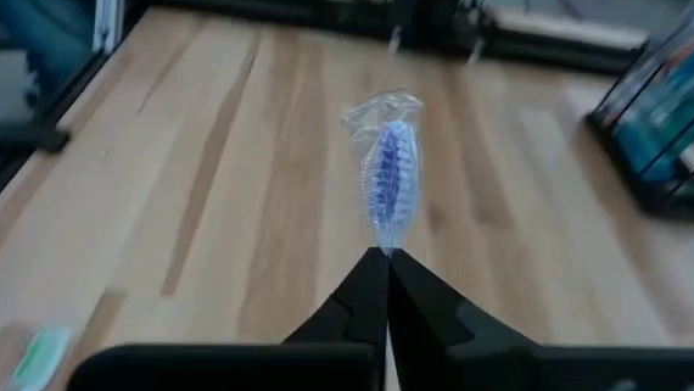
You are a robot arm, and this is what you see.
Distance of the point at column 651, row 288 from the lens?
Around 12.5 in.

I want to know how far the point at column 27, row 157 is from the camera.
Around 12.0 in.

how far is it the point at column 651, row 288 to the point at column 175, row 185
Around 15.4 in.

